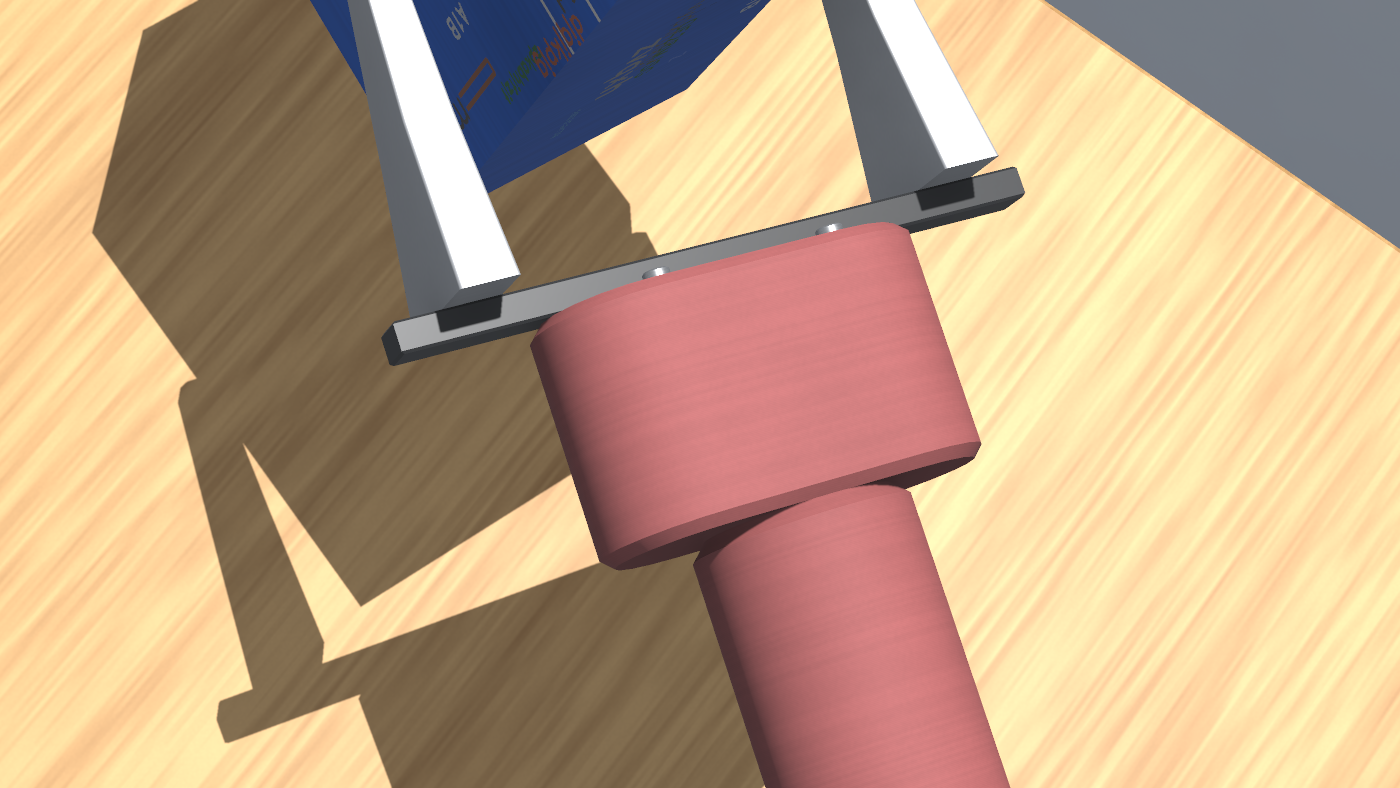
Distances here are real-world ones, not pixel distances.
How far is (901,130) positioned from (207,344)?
180 millimetres

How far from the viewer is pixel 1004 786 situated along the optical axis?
528 millimetres

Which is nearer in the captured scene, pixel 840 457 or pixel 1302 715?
pixel 840 457

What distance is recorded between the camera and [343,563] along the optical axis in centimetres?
65.1

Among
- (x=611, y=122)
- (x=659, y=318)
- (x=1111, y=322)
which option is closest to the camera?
(x=659, y=318)

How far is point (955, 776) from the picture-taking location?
1.704ft

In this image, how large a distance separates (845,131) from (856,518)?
0.626 feet

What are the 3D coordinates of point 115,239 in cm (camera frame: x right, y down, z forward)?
(-12.8, -3.4, 66.9)

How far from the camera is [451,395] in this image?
666 millimetres

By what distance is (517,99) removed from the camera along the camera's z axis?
22.14 inches

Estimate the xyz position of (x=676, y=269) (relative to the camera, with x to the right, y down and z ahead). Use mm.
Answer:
(-4, -22, 542)

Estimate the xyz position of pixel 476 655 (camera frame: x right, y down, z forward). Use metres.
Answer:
(-0.047, 0.055, 0.647)

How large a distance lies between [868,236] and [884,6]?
4.9 cm

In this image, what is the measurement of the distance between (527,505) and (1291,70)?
534 millimetres

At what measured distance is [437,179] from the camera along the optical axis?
52.3 centimetres

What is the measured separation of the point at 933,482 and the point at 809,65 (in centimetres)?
10.3

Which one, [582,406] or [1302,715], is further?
[1302,715]

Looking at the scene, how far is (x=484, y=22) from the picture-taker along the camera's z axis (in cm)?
55.8

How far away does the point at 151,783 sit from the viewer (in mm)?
631

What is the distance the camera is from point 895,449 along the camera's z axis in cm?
53.1

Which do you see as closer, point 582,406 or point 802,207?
point 582,406

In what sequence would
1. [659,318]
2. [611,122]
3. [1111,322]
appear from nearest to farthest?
[659,318] → [611,122] → [1111,322]

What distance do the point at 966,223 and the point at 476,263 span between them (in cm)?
20.1
